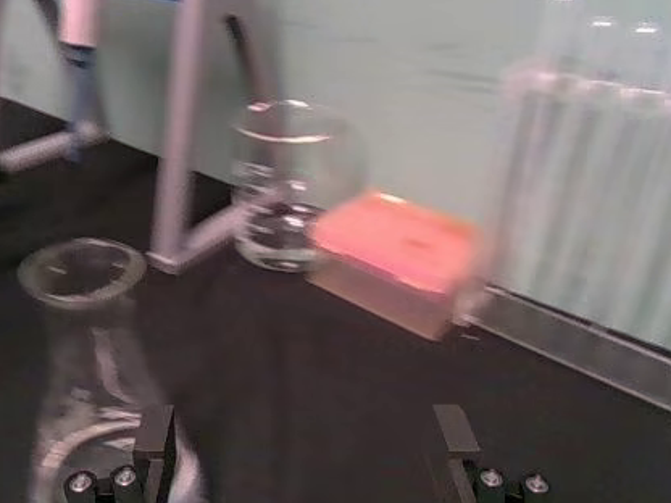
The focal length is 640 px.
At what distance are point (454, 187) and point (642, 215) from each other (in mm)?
135

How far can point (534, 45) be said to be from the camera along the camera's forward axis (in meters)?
0.431

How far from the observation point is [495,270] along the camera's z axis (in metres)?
0.503

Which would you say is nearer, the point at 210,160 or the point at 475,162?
the point at 475,162

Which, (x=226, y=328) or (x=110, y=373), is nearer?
(x=110, y=373)

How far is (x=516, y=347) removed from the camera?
1.502 feet

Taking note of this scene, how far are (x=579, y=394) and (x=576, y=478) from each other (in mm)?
70

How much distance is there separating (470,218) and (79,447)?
1.143ft

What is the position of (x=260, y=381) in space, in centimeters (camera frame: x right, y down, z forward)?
(-4.9, 8.3, 40.8)

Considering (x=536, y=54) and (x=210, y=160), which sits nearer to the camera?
(x=536, y=54)

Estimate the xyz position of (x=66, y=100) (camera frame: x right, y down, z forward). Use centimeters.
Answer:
(-34.4, -19.3, 77.6)

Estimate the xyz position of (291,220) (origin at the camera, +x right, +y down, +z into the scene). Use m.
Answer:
(-0.035, -0.025, 0.497)

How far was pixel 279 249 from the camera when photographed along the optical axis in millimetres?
508

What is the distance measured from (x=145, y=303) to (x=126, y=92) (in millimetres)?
334

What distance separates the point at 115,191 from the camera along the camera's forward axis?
0.623m

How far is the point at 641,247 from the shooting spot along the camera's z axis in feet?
1.458

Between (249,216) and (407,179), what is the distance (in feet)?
0.443

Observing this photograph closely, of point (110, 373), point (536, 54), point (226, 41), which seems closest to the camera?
point (110, 373)

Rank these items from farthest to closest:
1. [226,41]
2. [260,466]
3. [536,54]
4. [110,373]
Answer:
[226,41] → [536,54] → [260,466] → [110,373]

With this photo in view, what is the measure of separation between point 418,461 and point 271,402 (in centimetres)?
9.3

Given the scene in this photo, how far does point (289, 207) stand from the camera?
0.492m

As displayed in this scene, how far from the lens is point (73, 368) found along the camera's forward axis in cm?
25.0

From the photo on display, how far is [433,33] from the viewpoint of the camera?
46.7cm
